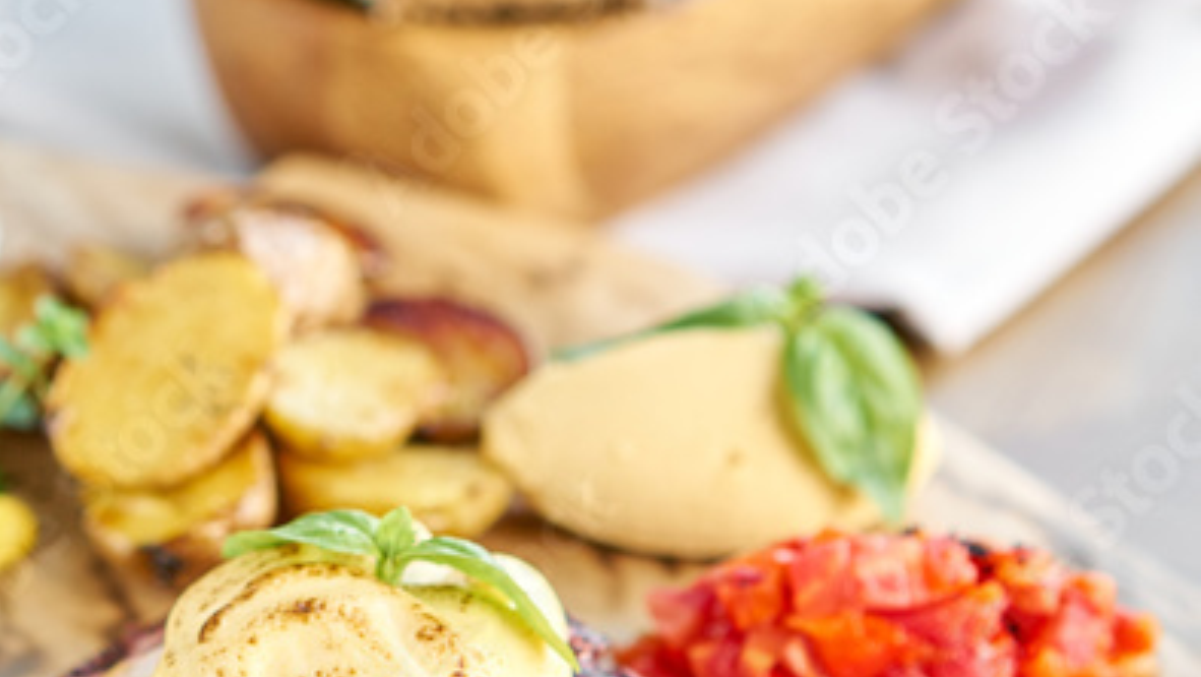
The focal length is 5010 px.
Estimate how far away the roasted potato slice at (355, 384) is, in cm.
71.7
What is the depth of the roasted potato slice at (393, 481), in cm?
71.2
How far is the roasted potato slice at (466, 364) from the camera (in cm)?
72.9
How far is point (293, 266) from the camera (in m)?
0.734
